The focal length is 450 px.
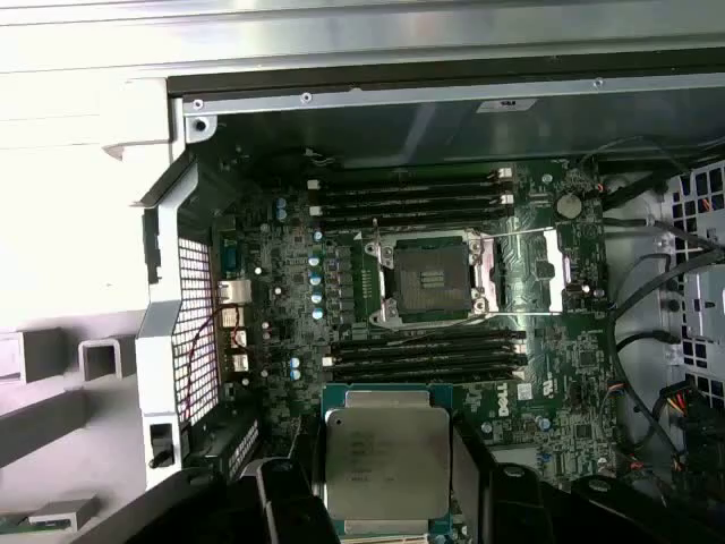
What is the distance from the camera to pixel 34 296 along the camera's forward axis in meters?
0.364

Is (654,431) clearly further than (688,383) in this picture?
Yes

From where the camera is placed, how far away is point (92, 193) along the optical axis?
1.198ft

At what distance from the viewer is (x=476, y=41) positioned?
382 millimetres

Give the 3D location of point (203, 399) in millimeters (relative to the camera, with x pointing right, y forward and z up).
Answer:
(-100, 284, -75)

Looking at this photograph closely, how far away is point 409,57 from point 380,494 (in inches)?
13.88

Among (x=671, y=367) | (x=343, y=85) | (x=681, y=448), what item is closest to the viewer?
(x=343, y=85)

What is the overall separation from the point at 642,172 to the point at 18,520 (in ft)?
1.914

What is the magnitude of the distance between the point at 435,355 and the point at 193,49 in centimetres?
32.3

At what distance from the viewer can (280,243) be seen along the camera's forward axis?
0.353 m

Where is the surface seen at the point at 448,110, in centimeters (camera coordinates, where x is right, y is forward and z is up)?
(4.9, 24.8, 9.4)

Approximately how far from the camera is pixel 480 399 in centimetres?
35.6

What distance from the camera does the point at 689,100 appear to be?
237 mm

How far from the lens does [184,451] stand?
0.693 ft

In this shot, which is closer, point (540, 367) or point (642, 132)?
point (642, 132)

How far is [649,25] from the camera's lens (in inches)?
14.79

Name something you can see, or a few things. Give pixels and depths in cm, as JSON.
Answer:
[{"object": "cpu cover", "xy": [532, 266], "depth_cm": 35.9}, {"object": "silver-topped cpu", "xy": [384, 460], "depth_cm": 14.9}]

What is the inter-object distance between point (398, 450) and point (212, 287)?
211mm
